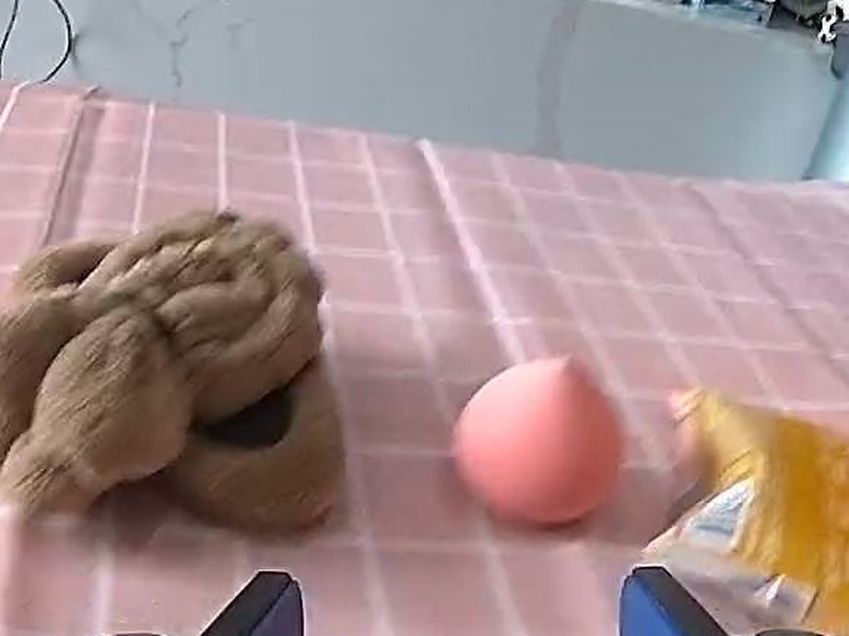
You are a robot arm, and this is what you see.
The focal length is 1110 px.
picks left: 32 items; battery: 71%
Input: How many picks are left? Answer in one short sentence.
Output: There are 32 items left to pick.
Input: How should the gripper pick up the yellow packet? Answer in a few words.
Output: Gently, without crushing it.
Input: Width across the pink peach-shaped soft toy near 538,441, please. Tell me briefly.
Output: Looks like 5.3 centimeters.
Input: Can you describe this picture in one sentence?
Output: A brown braided, yarn-like item, a pink peach-shaped object and a shiny yellow packet lie on a pink checked cloth, with gripper tips showing at the bottom edge.
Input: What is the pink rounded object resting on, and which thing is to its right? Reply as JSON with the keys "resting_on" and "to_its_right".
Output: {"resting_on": "pink checked cloth", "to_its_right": "yellow packet"}
